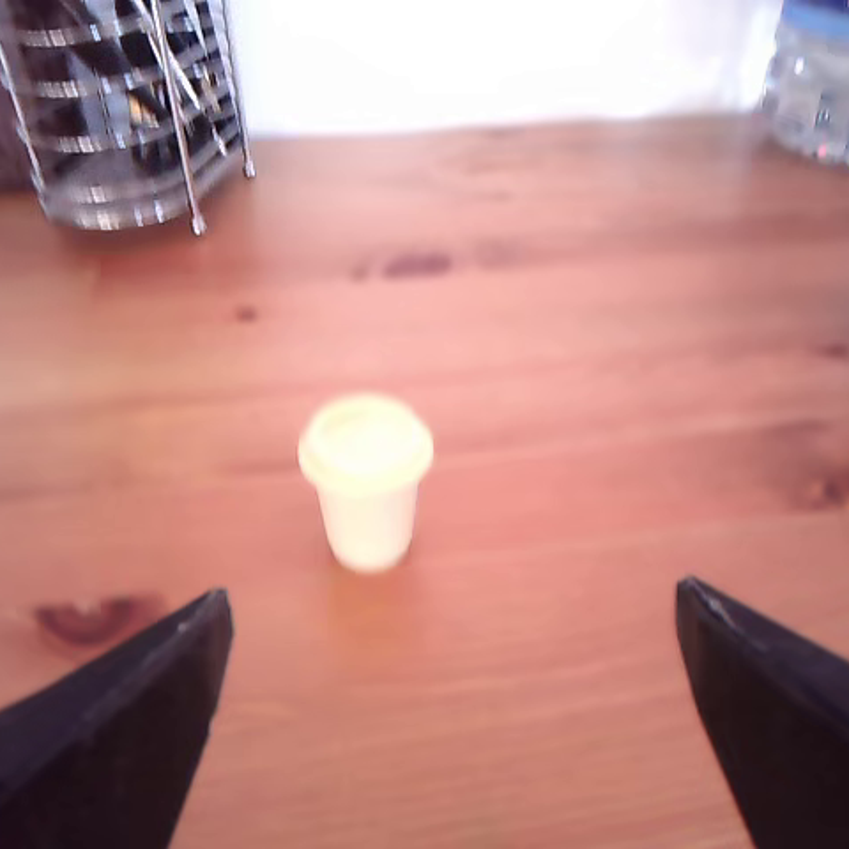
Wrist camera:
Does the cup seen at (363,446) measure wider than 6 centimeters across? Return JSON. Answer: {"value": false}
